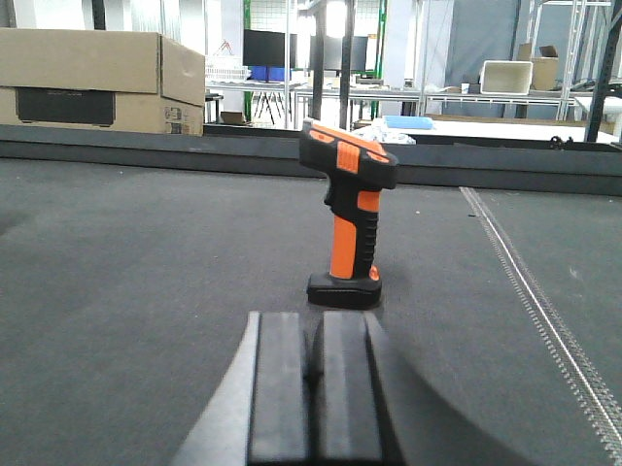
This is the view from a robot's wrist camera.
Check: the scanner at 348,217 nearer than 30 centimetres to camera?
No
Where along the depth axis is pixel 104,45, counting from the camera, in cm? Tell me briefly.
108.8 centimetres from the camera.
Can you tell how far pixel 336,300 is from the camera, in cm? Tell me briefly.
It's about 50.7 centimetres away.
